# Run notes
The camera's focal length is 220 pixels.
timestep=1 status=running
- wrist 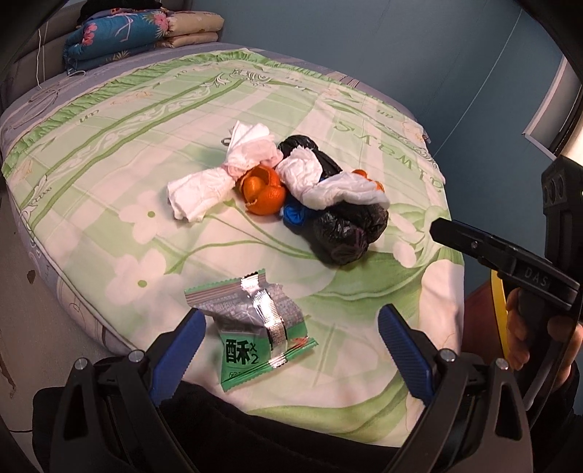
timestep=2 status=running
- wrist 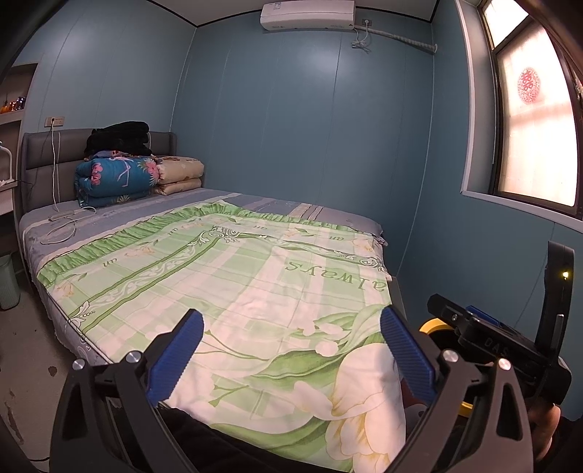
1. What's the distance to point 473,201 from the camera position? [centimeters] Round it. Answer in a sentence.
Judging by eye, point 473,201 is 72 cm from the camera.
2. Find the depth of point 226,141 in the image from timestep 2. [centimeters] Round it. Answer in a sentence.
The depth at point 226,141 in the image from timestep 2 is 199 cm.
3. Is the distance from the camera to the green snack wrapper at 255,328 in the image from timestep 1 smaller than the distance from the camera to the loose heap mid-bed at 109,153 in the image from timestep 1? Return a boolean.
true
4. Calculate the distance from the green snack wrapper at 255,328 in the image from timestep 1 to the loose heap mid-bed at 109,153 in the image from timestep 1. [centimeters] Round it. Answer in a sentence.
A straight line from the green snack wrapper at 255,328 in the image from timestep 1 to the loose heap mid-bed at 109,153 in the image from timestep 1 would be 34 cm long.
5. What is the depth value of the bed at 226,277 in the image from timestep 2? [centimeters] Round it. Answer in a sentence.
Looking through the camera, the bed at 226,277 in the image from timestep 2 is about 62 cm away.
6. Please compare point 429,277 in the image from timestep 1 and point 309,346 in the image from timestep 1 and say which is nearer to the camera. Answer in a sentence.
In the depth comparison of point 429,277 in the image from timestep 1 and point 309,346 in the image from timestep 1, the closer one is point 309,346 in the image from timestep 1.
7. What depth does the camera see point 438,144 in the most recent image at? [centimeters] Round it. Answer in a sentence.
The distance from the camera to point 438,144 in the most recent image is 123 cm.
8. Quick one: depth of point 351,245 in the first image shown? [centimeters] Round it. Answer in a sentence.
The camera's distance to point 351,245 in the first image shown comes out to 21 cm.
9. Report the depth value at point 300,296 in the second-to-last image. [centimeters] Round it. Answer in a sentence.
Judging by eye, point 300,296 in the second-to-last image is 20 cm from the camera.
